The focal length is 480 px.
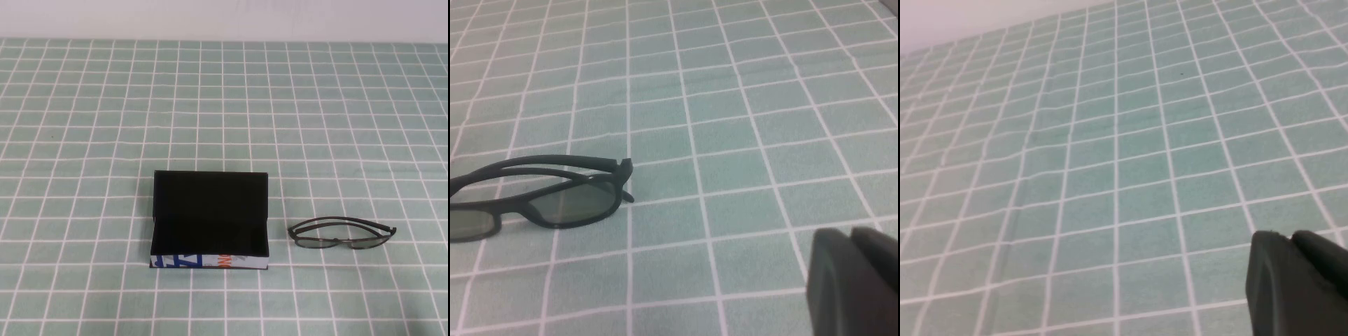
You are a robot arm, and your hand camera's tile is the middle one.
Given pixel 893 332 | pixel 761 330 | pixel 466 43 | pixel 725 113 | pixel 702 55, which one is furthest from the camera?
pixel 466 43

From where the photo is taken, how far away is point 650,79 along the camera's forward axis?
0.443 metres

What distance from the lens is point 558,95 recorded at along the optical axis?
441 millimetres

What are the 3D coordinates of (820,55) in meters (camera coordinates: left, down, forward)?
(-0.129, -0.100, 0.436)

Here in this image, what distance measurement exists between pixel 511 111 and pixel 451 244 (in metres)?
0.154

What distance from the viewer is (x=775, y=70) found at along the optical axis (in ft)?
1.400

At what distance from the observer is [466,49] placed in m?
0.541

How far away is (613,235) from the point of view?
301 millimetres

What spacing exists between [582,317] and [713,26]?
349mm

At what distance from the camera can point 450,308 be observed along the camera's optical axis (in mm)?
274

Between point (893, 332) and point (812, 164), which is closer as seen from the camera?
point (893, 332)

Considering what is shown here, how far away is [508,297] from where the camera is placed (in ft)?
0.903

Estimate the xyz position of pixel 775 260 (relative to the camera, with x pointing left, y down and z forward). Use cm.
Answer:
(-5.7, 5.3, 27.3)

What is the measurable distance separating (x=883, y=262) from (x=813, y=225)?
0.196 metres

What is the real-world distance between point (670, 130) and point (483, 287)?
6.95 inches

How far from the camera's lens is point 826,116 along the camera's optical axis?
0.367m

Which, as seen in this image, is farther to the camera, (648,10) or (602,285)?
(648,10)

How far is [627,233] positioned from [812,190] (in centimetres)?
12.1

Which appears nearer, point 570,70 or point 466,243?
point 466,243

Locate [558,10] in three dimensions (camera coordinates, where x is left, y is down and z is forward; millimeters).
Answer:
(141, -192, 594)

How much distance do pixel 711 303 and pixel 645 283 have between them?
4.0 cm

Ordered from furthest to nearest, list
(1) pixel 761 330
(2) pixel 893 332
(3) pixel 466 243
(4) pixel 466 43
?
1. (4) pixel 466 43
2. (3) pixel 466 243
3. (1) pixel 761 330
4. (2) pixel 893 332

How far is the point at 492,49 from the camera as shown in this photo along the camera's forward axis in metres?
0.533
